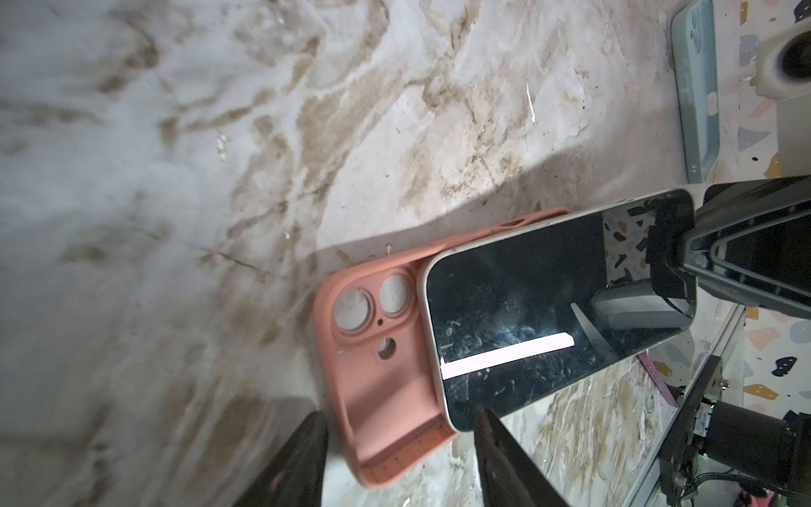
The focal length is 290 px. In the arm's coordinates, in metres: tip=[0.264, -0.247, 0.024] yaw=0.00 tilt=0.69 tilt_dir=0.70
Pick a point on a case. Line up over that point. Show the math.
Case: pixel (377, 395)
Spot straight below the gripper: (376, 411)
Gap right in the image ≈ 0.000 m
Gap up in the image ≈ 0.006 m
Image right, in the arm's axes = (cos(yaw), sin(yaw)) = (cos(0.00), sin(0.00)) = (1.000, 0.000)
Image up, in the arm's axes = (-sin(yaw), cos(yaw)) = (0.000, 1.000)
Move = gap right · image right + gap up · image up = 0.000 · (1.000, 0.000) + 0.006 · (0.000, 1.000) = (0.000, 0.006) m
Target = tip + move = (0.264, -0.247) + (0.000, 0.006) = (0.264, -0.241) m
Distance to move = √(0.000² + 0.006²) = 0.006 m
Already lined up (within 0.02 m)? 0.006 < 0.02, so yes
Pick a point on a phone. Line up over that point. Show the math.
Phone: pixel (548, 316)
Spot straight below the gripper: (376, 411)
Gap right in the image ≈ 0.076 m
Gap up in the image ≈ 0.029 m
Image right, in the arm's axes = (cos(yaw), sin(yaw)) = (cos(0.00), sin(0.00)) = (1.000, 0.000)
Image up, in the arm's axes = (-sin(yaw), cos(yaw)) = (0.000, 1.000)
Move = gap right · image right + gap up · image up = 0.076 · (1.000, 0.000) + 0.029 · (0.000, 1.000) = (0.076, 0.029) m
Target = tip + move = (0.264, -0.247) + (0.076, 0.029) = (0.340, -0.218) m
Distance to move = √(0.076² + 0.029²) = 0.081 m
Already lined up (within 0.02 m)? 0.081 ≥ 0.02, so no
